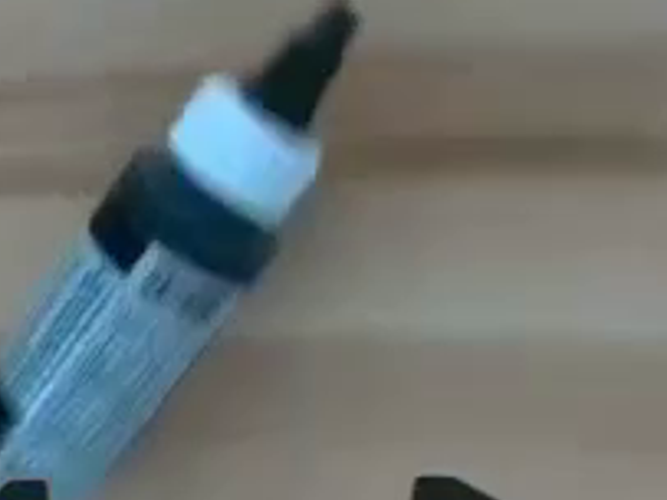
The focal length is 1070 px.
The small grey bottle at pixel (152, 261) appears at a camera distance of 197 millimetres.
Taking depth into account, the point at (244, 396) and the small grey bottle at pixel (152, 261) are 53 millimetres apart.
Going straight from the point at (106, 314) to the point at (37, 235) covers 41 millimetres.
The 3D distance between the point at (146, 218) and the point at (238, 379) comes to 55 millimetres.
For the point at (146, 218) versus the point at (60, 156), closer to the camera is the point at (146, 218).
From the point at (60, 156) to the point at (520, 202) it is 96 millimetres.
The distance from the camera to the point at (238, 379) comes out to 237 millimetres.
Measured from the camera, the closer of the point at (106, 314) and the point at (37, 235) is the point at (106, 314).
